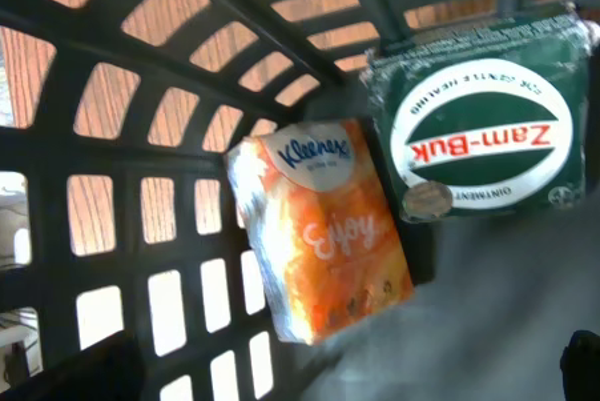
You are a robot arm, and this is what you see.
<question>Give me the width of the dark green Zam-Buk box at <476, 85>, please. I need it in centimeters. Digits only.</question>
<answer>6.1</answer>
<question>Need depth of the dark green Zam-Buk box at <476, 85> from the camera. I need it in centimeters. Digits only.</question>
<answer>12.7</answer>
